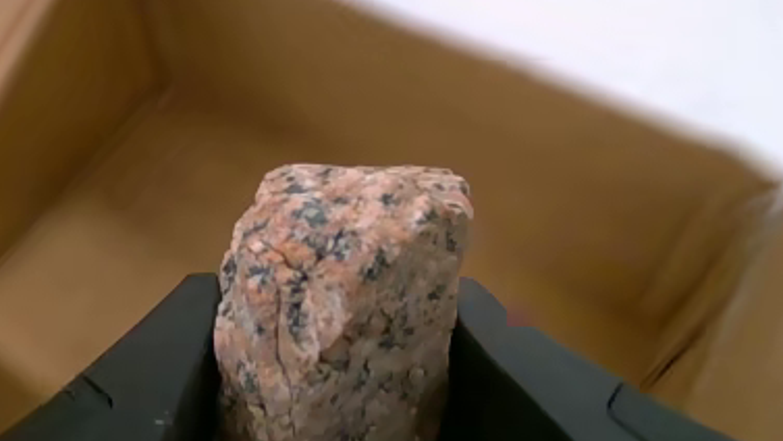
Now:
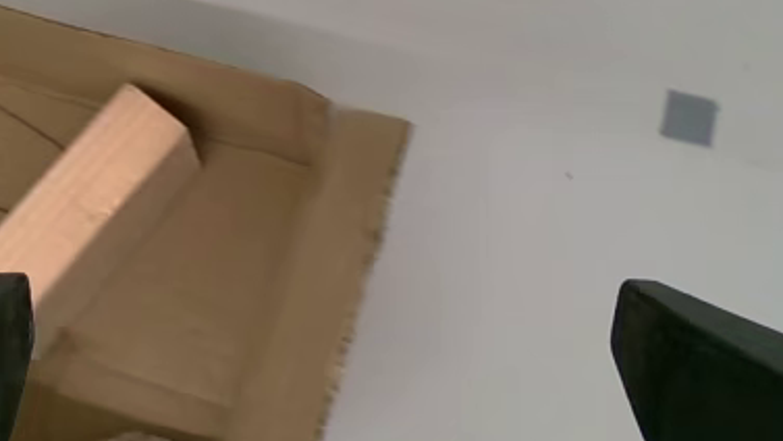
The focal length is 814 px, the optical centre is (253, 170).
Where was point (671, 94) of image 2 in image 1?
out of view
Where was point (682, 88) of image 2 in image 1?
out of view
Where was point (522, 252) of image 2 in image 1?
out of view
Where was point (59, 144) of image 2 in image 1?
hidden
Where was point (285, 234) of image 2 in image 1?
hidden
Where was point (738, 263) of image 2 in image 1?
out of view
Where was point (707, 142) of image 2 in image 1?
out of view
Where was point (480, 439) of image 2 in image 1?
out of view
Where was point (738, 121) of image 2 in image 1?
out of view
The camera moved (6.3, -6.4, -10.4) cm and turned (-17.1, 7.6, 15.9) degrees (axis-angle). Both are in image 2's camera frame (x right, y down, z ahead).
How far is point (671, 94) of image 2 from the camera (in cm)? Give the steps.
In image 1: out of view, so can't triangulate
Depth ≈ 40.4 cm
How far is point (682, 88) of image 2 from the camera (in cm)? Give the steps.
In image 1: out of view, so can't triangulate
Depth ≈ 40.4 cm
